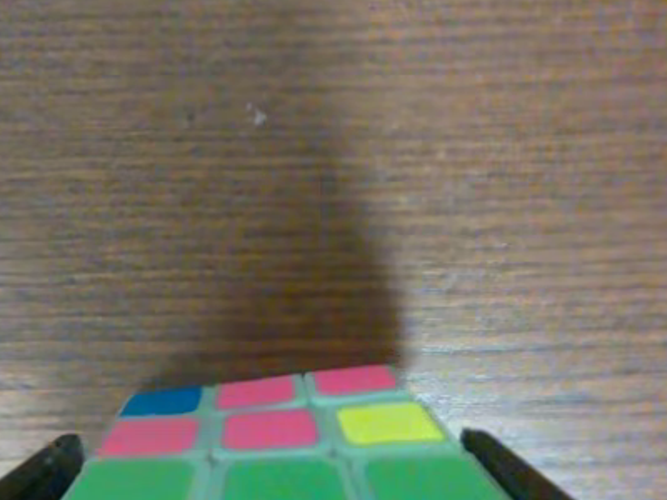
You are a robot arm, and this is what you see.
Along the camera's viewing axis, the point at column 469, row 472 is 7.7 centimeters out.
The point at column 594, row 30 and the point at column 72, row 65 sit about 10.8 centimeters from each other.
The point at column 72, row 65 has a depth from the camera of 10.6 centimeters.
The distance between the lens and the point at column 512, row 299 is 12.3 centimeters.
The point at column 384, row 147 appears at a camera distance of 11.7 centimeters.
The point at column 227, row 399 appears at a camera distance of 10.5 centimeters.
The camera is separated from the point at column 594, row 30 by 12.1 centimeters.
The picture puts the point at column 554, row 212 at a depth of 12.3 centimeters.
